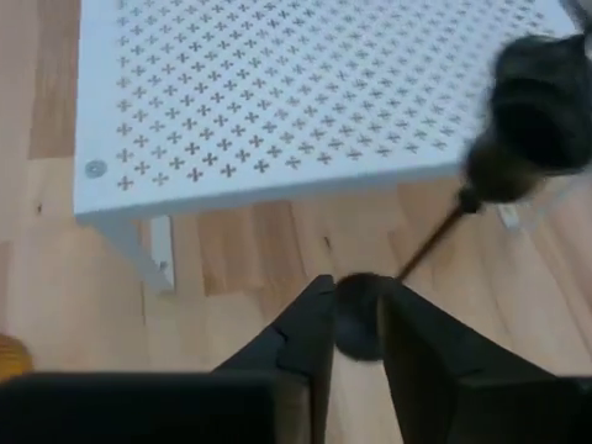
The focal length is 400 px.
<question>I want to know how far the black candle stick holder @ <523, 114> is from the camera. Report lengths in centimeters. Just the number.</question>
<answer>10.0</answer>
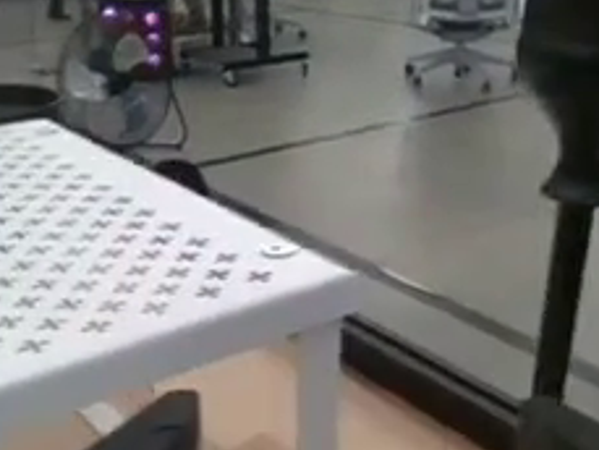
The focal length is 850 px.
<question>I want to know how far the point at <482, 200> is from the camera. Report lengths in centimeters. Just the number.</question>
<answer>330.8</answer>
